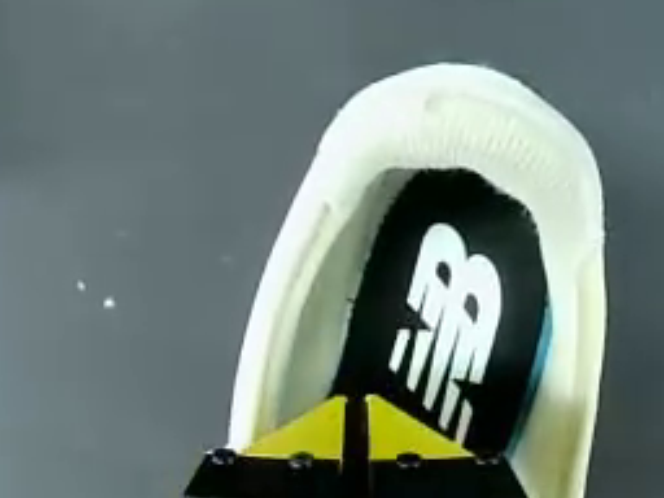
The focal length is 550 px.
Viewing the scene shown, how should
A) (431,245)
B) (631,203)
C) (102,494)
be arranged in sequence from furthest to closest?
(102,494) → (631,203) → (431,245)

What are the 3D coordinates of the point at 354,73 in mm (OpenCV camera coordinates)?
(8, -64, 193)

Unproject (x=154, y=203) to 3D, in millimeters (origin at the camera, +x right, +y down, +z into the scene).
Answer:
(-68, -17, 203)

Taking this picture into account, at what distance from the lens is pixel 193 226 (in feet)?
0.66

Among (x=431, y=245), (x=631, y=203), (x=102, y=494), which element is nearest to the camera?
(x=431, y=245)

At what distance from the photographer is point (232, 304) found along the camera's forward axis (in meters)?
0.20

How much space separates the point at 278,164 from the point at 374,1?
0.07m

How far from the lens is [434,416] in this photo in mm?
146

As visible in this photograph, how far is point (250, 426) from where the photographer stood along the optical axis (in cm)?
11.9

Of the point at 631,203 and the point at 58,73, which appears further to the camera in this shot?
the point at 58,73

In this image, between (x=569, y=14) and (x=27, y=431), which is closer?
(x=569, y=14)

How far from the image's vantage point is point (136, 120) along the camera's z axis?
0.20m

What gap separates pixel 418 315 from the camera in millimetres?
142

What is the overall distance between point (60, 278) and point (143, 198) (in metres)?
0.05

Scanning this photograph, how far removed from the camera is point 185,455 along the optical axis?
20.0cm

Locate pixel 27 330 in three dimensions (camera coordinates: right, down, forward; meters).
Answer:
(-0.132, 0.038, 0.212)

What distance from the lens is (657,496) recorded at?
6.80 inches

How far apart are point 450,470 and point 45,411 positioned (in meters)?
0.20

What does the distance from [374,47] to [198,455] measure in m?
0.17

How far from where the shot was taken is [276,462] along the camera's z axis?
0.271ft

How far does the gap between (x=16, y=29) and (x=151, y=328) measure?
15.7 centimetres

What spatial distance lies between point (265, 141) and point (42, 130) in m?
0.10

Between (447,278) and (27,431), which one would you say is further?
(27,431)
